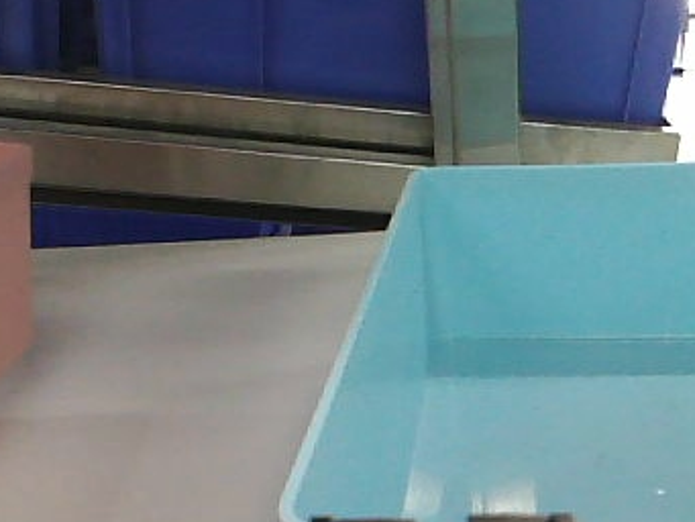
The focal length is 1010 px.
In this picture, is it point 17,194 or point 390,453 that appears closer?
point 390,453

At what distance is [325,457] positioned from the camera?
318 mm

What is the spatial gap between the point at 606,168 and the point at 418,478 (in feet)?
0.64

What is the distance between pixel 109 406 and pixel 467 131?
0.32m

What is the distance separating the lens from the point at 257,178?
0.76 metres

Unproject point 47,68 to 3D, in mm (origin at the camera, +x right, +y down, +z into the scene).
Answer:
(-223, -144, 798)

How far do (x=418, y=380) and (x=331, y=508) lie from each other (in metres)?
0.21

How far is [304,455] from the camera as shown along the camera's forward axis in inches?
11.88

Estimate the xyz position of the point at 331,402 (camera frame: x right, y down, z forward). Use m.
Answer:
(-0.005, 0.047, 0.332)

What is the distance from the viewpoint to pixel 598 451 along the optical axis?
0.47 meters

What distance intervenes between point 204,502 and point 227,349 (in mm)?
144

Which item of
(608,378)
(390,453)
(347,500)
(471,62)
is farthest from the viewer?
(471,62)

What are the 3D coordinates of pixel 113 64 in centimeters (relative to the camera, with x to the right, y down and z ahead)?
(-17.3, -14.6, 78.5)

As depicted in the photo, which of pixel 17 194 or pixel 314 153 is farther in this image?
pixel 314 153

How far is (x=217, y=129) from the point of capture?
0.76 metres

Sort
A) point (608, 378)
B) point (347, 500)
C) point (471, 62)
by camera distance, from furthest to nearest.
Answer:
point (471, 62)
point (608, 378)
point (347, 500)

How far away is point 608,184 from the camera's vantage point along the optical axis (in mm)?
533

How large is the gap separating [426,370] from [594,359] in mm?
93

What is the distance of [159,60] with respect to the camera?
780 millimetres

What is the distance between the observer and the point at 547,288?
1.875ft

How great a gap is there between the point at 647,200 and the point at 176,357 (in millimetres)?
279

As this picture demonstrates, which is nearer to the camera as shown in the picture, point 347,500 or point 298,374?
point 347,500

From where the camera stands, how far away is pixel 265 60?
76.2cm
